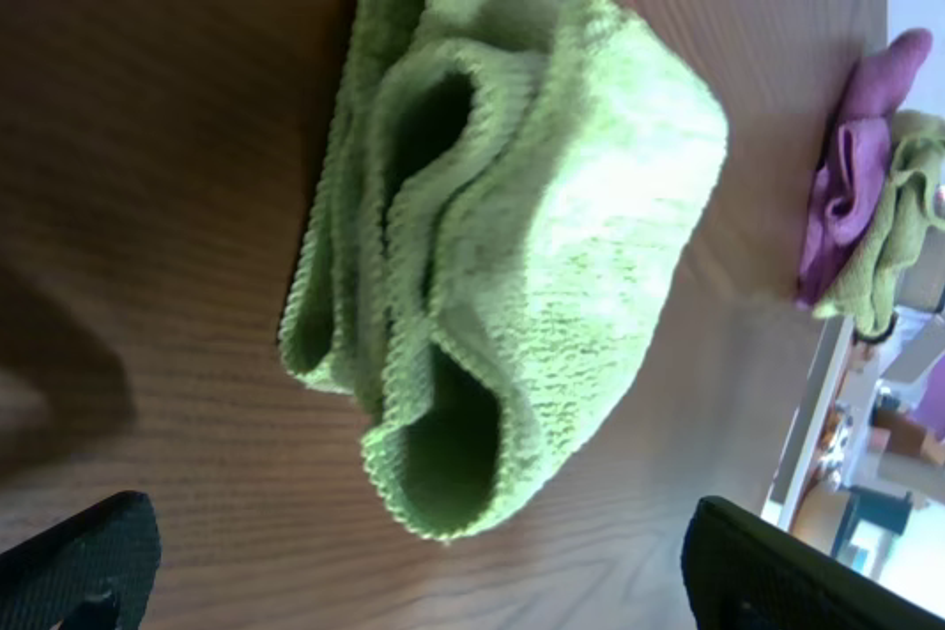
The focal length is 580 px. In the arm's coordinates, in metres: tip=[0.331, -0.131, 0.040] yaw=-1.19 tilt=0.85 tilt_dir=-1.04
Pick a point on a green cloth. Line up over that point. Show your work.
Green cloth: at (526, 140)
Spot straight below the gripper: (234, 415)
Error right in the image ~ 0.026 m
Error up in the image ~ 0.060 m
Image right, in the arm's axes = (cos(yaw), sin(yaw)) = (cos(-1.19), sin(-1.19)) = (0.372, -0.928)
Image up, in the arm's axes = (-sin(yaw), cos(yaw)) = (0.928, 0.372)
Move = error right * image right + error up * image up = 0.026 * (0.372, -0.928) + 0.060 * (0.928, 0.372) = (0.065, -0.002) m
New position = tip + move = (0.331, -0.131) + (0.065, -0.002) = (0.396, -0.133) m
Length of the move = sqrt(0.065**2 + (-0.002)**2) = 0.065 m
Lined up already (within 0.02 m)? 0.065 >= 0.02, so no
